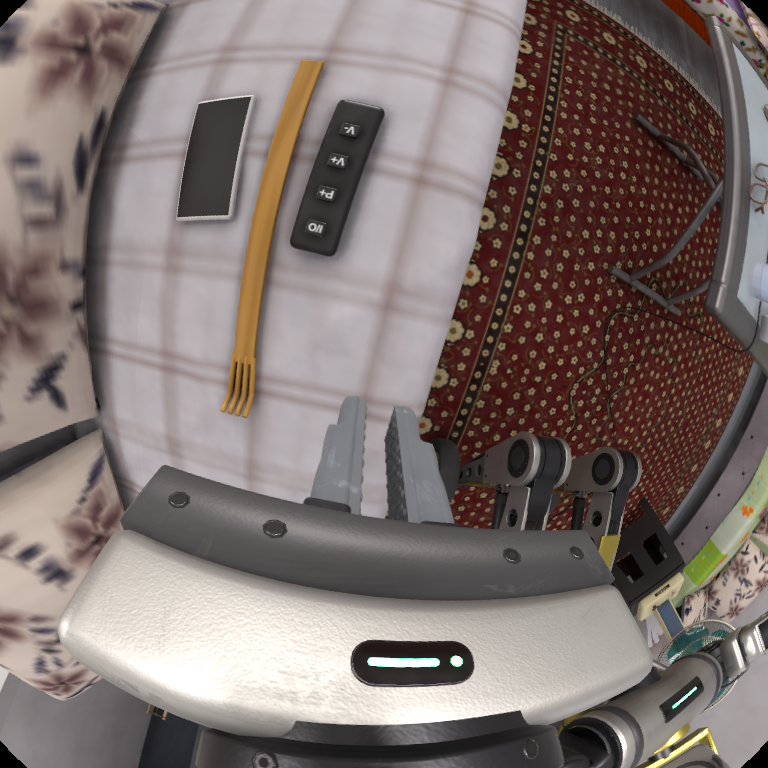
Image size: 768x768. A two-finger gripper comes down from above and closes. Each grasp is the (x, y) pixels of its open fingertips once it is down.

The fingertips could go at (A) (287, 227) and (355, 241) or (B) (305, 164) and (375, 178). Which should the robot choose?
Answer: B

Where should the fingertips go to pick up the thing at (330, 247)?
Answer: [[304, 169], [371, 184]]

